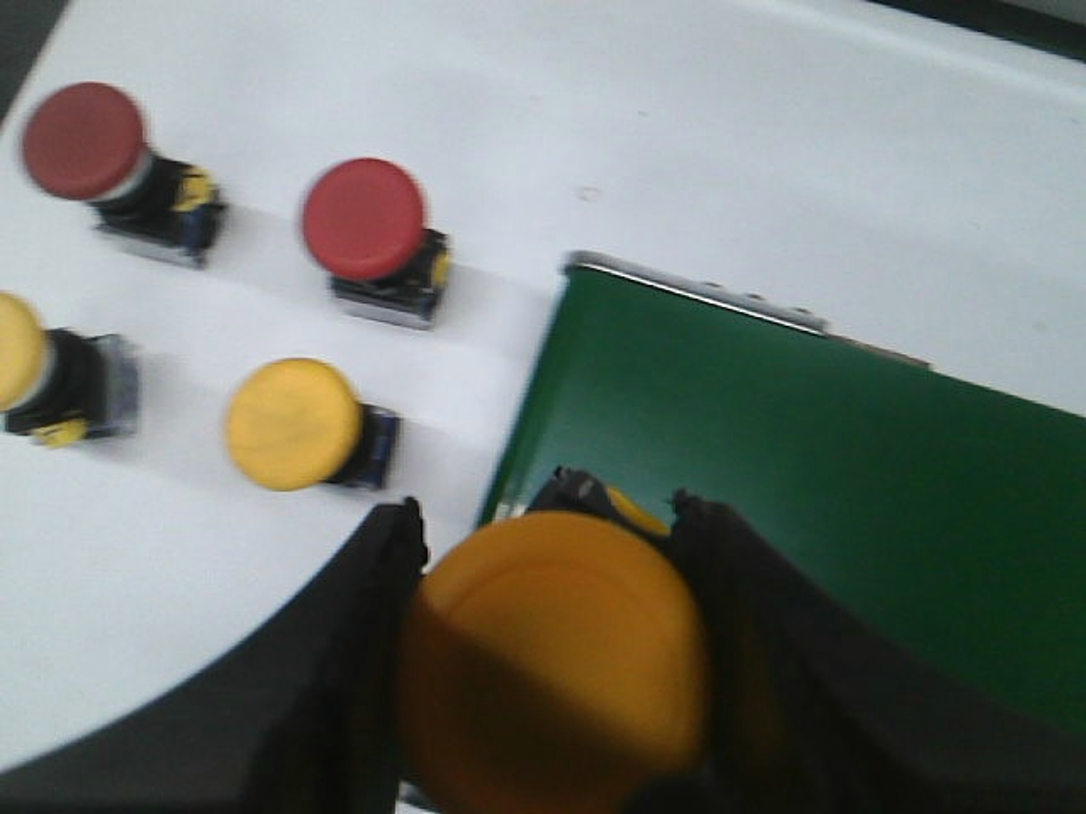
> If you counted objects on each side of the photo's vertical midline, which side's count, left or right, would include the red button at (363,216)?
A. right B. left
B.
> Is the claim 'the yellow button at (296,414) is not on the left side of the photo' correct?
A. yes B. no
B.
